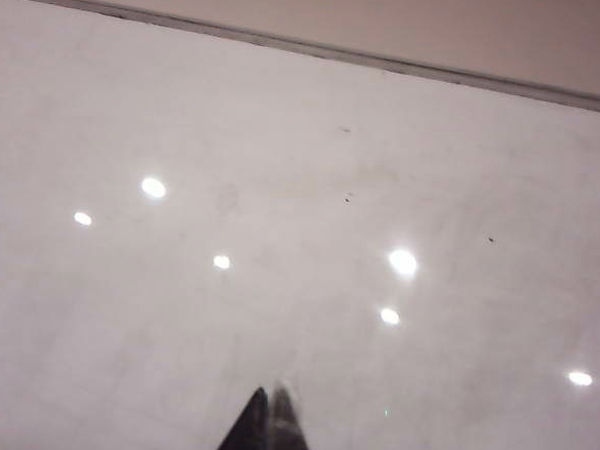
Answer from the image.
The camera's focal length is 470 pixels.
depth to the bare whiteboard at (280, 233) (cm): 43.6
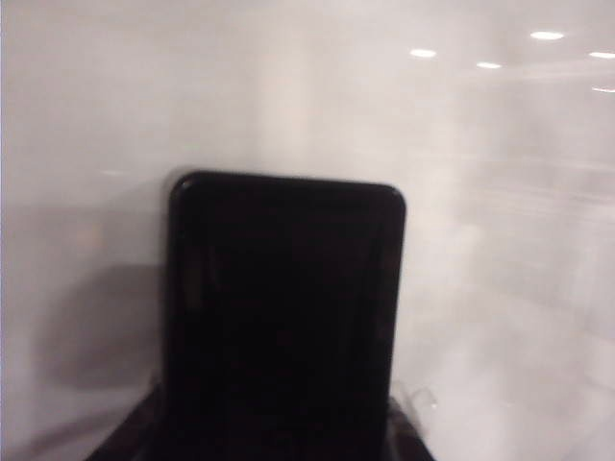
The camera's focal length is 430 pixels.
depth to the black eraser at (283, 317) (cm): 9.9
